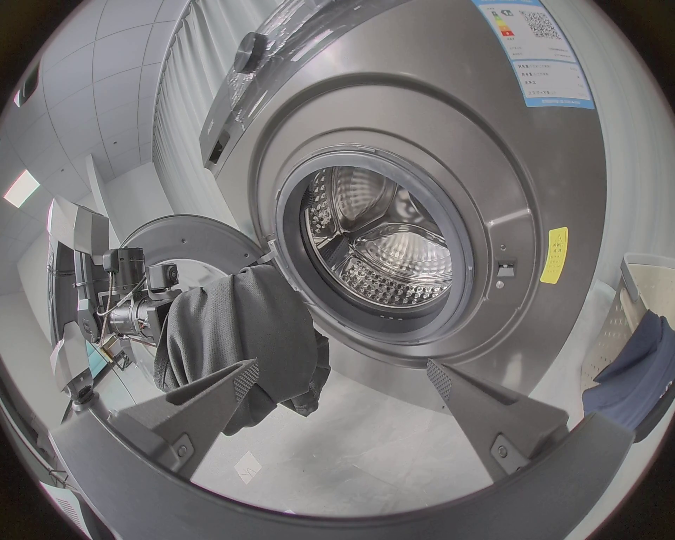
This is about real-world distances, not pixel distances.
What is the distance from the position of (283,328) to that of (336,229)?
515 millimetres

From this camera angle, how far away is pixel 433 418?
370 mm

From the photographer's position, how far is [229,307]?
5.75 inches

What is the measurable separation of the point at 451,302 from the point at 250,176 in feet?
1.175

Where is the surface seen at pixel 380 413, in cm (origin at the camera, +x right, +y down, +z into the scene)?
(12.5, 42.3, 44.1)

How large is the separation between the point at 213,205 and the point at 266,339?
6.265 ft

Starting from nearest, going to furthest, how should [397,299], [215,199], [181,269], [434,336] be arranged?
[434,336]
[181,269]
[397,299]
[215,199]

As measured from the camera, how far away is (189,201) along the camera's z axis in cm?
192.6

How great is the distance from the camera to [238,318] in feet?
0.484

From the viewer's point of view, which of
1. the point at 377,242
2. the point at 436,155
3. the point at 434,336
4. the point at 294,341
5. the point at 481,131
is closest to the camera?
the point at 481,131

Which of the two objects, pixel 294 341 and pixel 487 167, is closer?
pixel 487 167

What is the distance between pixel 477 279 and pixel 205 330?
266mm

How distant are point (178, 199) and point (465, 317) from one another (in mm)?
3566

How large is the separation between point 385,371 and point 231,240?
1.427 feet

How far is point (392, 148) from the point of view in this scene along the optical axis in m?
0.148

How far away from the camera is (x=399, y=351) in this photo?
31.5 centimetres

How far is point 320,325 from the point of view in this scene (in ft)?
1.448

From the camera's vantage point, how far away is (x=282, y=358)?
149 millimetres

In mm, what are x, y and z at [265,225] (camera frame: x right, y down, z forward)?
(-149, -90, 352)

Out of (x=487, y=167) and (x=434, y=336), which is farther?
(x=434, y=336)

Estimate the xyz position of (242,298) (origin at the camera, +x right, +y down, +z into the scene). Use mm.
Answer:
(-91, 28, 162)

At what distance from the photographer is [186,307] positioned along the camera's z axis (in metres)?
0.137

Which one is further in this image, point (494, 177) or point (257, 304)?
point (257, 304)
